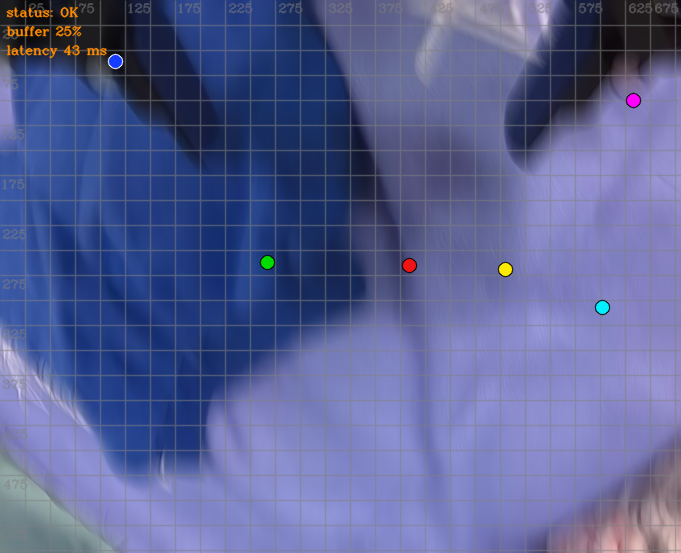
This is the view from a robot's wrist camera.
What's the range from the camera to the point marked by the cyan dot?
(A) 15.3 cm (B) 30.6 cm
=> (A) 15.3 cm
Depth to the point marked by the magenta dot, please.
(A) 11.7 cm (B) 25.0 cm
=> (A) 11.7 cm
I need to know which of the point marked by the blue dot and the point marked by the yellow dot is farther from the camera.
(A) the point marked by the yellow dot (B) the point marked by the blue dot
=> (A) the point marked by the yellow dot
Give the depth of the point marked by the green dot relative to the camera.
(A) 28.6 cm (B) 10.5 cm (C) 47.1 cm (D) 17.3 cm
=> (D) 17.3 cm
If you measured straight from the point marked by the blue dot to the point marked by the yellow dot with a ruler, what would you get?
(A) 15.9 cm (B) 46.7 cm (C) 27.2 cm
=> (A) 15.9 cm
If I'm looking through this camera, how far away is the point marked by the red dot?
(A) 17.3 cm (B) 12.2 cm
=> (A) 17.3 cm
